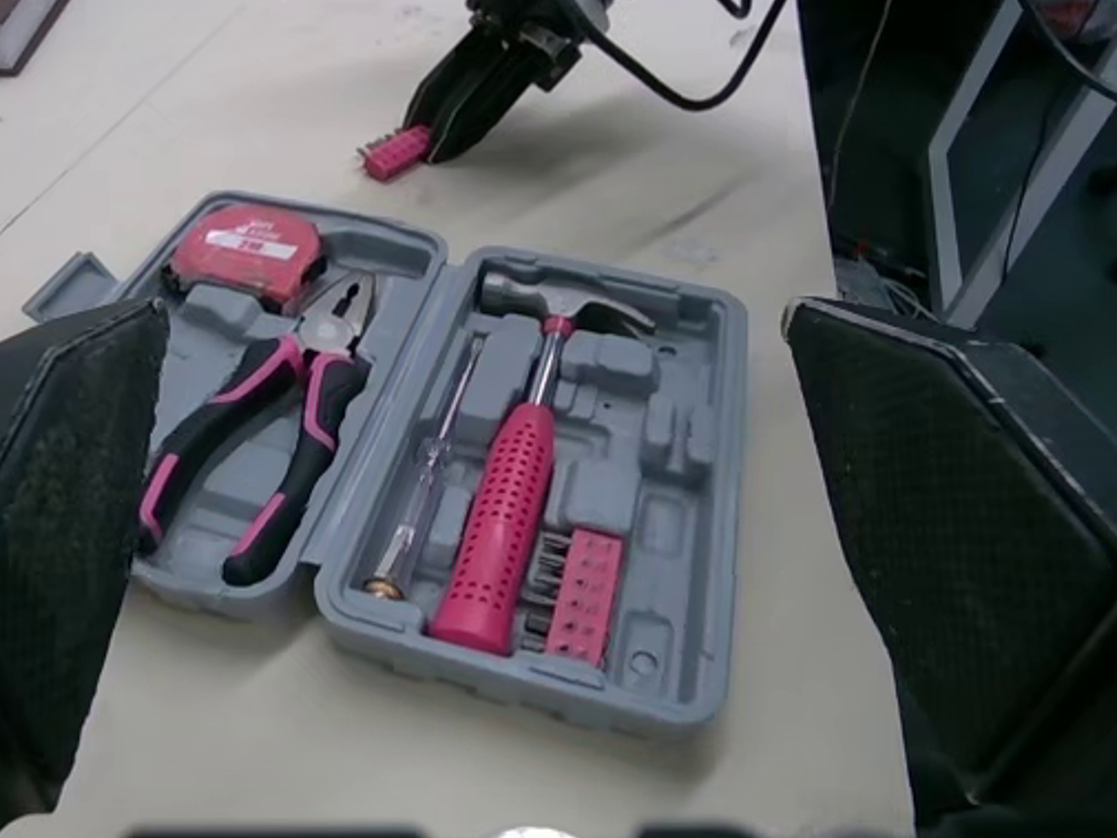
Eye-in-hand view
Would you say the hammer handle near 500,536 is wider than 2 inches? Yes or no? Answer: no
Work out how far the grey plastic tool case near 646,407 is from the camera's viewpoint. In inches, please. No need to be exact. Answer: ~13 inches
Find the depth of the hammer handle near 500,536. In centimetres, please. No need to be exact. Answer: ~27 centimetres
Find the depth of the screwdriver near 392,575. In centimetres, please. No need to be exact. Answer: ~26 centimetres
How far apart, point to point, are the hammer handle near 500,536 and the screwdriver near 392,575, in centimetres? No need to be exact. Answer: ~4 centimetres
